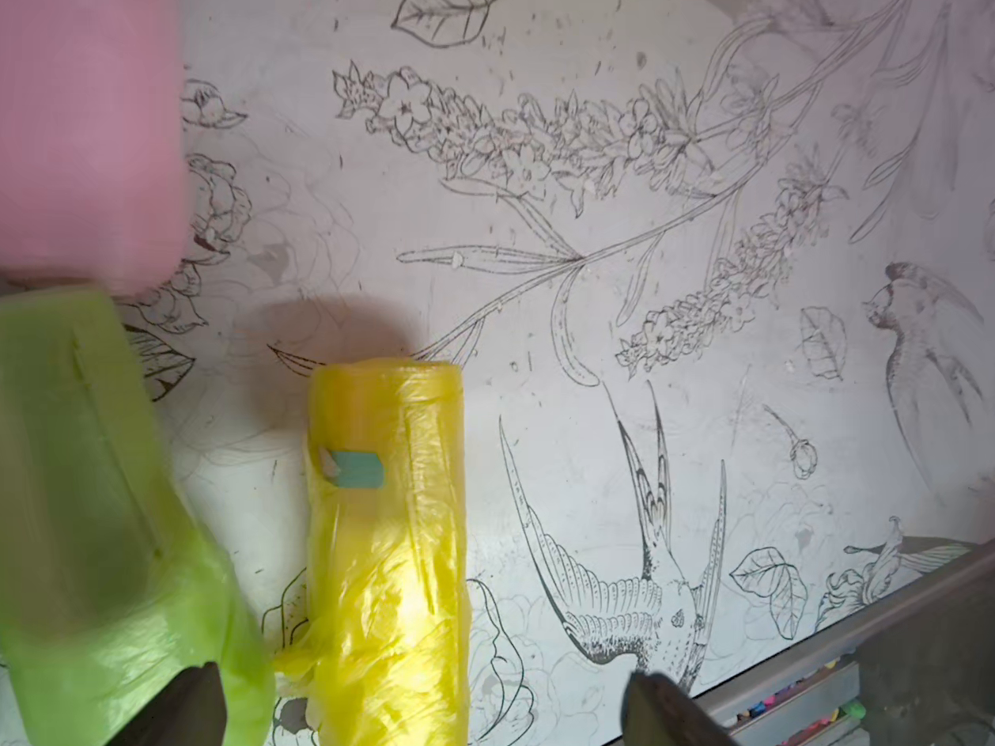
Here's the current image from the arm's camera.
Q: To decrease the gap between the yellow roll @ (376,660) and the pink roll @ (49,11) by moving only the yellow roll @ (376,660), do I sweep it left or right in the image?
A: left
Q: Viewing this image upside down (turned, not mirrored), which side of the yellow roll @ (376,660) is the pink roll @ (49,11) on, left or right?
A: right
